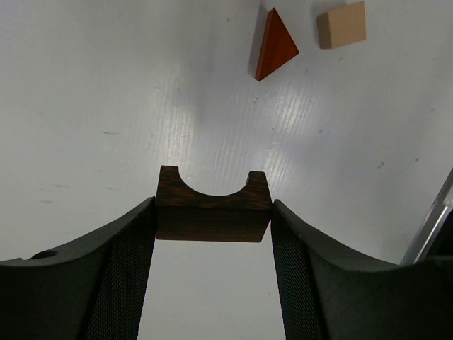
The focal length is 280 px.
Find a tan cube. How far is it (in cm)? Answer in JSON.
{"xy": [342, 25], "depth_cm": 22.7}
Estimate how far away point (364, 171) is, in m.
0.31
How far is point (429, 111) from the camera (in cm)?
28.6
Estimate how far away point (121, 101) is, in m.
0.28
